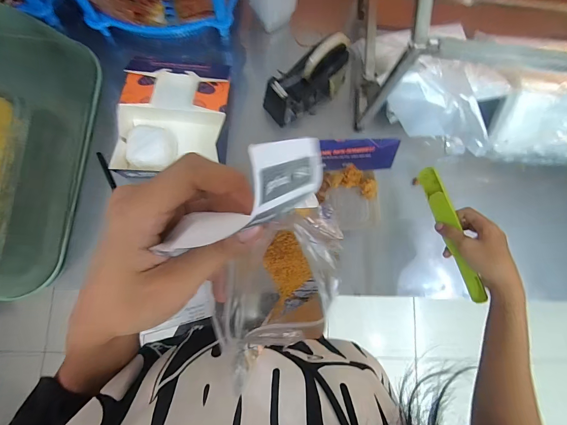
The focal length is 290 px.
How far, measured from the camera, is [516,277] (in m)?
0.363

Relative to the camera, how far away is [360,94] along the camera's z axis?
55.0 centimetres

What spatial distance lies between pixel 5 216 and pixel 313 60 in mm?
549

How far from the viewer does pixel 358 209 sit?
0.509 metres

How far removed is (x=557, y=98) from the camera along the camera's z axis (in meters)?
0.517

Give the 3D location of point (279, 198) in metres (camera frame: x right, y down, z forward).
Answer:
(-0.002, -0.006, 0.113)

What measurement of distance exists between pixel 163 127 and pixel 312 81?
28.0cm

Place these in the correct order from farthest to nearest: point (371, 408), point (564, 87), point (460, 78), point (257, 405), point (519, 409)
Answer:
point (564, 87)
point (460, 78)
point (519, 409)
point (371, 408)
point (257, 405)

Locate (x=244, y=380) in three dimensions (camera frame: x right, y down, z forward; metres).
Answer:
(-0.030, 0.127, 0.222)

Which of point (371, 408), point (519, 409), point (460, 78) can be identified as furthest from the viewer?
point (460, 78)

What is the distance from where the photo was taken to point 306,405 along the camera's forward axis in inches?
8.73

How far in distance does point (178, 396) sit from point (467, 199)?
66.84 inches

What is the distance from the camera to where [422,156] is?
55.2cm

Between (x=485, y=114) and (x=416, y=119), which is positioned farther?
(x=485, y=114)

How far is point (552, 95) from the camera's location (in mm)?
516

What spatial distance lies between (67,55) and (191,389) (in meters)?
0.552

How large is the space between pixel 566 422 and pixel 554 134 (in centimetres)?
160.1

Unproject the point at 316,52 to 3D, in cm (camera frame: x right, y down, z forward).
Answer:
(5.4, -26.2, 48.2)

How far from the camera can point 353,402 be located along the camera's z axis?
23.6 centimetres

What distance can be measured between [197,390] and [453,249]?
0.387 meters

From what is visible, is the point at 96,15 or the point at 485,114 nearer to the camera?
the point at 96,15

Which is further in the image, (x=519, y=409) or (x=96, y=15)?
(x=96, y=15)

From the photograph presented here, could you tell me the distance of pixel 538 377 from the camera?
145.5 cm
